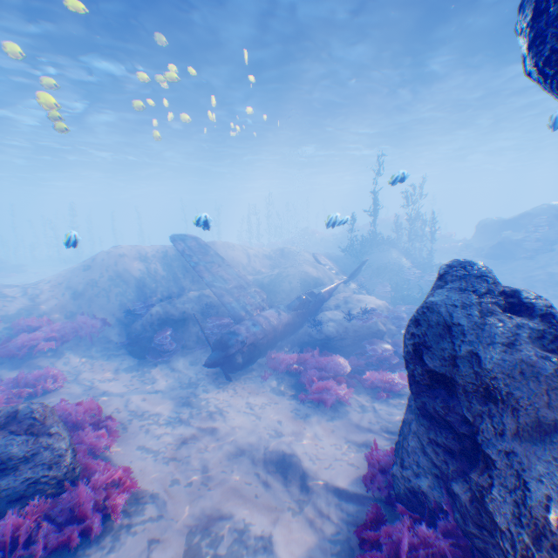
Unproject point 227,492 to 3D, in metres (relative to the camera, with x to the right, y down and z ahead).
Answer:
(-0.91, 3.76, 4.92)

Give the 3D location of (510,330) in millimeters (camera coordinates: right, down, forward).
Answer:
(2880, 645, 3471)

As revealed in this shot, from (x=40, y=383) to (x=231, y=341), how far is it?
5472mm

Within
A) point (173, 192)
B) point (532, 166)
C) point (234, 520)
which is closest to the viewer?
point (234, 520)

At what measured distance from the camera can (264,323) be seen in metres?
10.2

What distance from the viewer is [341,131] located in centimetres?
2706

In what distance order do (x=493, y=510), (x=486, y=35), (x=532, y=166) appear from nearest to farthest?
(x=493, y=510)
(x=486, y=35)
(x=532, y=166)

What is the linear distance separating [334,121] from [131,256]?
801 inches

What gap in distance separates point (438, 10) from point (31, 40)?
701 inches

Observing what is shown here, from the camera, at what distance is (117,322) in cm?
1218

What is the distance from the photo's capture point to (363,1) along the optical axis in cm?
1105

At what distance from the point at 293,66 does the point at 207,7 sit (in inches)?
231

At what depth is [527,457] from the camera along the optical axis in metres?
2.86

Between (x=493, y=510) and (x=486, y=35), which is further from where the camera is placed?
(x=486, y=35)

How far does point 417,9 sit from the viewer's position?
38.0 ft

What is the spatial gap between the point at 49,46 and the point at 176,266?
37.7ft

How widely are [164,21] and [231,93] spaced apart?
704 cm

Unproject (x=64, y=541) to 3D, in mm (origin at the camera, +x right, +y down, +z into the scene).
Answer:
(-2959, 3620, 3842)

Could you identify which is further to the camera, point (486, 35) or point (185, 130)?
point (185, 130)

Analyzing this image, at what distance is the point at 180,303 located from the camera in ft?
40.0

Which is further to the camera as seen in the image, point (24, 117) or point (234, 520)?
point (24, 117)

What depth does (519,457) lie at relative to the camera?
9.41 feet

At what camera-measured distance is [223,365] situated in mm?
9680
